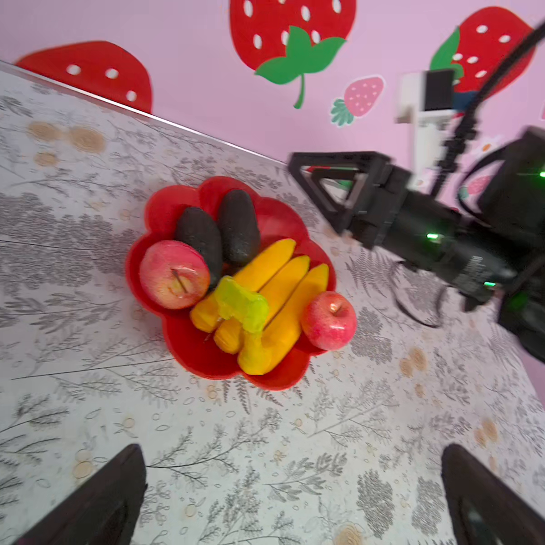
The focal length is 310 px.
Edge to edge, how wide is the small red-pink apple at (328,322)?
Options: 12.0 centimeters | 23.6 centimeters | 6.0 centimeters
6.0 centimeters
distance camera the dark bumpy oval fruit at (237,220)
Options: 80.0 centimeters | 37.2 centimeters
37.2 centimeters
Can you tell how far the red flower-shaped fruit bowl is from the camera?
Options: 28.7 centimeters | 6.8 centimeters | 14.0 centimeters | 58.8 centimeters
28.7 centimeters
